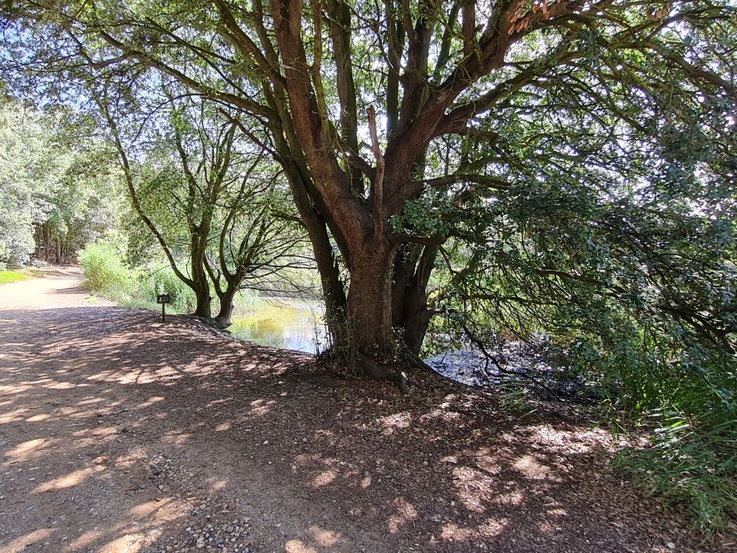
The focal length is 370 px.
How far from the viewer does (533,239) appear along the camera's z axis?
3.20 m

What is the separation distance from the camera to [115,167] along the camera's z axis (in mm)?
8312

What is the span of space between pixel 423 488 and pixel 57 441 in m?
2.98

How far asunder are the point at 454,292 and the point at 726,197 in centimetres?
274

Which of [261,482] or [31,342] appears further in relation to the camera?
[31,342]

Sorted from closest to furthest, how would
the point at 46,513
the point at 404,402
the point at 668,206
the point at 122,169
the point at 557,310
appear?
the point at 46,513 < the point at 668,206 < the point at 557,310 < the point at 404,402 < the point at 122,169

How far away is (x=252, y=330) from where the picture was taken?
12461mm

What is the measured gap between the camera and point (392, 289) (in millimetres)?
5449

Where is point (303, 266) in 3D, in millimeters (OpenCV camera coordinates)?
(-1539, -240, 8867)

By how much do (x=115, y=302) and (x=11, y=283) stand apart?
6.23m

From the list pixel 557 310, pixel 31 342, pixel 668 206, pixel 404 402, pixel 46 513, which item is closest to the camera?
pixel 46 513

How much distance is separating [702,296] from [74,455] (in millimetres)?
4990

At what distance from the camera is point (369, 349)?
4.86 m

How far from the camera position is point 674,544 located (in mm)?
2229

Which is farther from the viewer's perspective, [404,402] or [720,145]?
[404,402]

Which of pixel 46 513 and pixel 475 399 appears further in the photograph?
pixel 475 399

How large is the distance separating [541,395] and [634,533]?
2.20 m

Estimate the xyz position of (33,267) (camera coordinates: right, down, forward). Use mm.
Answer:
(-18670, -476, 20812)

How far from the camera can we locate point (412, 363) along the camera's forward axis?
5254 mm

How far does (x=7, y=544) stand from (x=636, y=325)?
4245mm

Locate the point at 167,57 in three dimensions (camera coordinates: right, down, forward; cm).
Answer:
(-323, -351, 598)

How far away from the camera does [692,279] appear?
2.86 m

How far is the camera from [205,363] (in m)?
5.48
